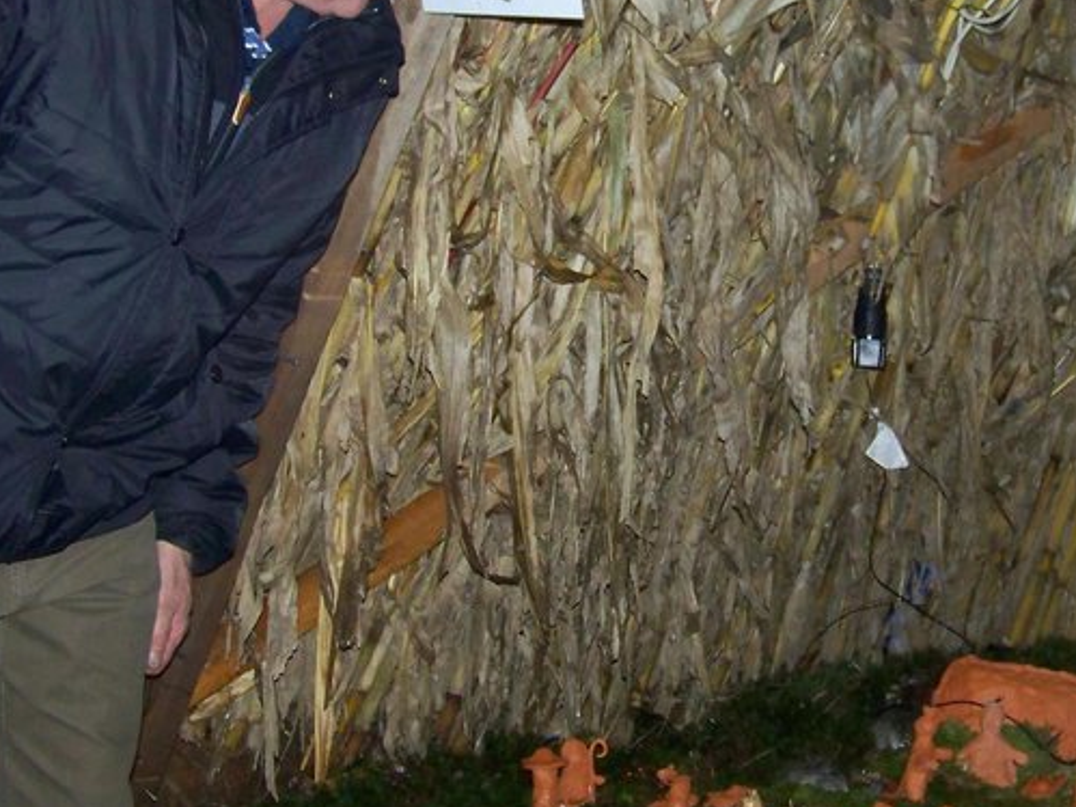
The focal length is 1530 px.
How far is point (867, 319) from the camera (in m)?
3.922
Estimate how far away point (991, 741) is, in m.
3.441
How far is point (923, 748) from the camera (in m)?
3.480
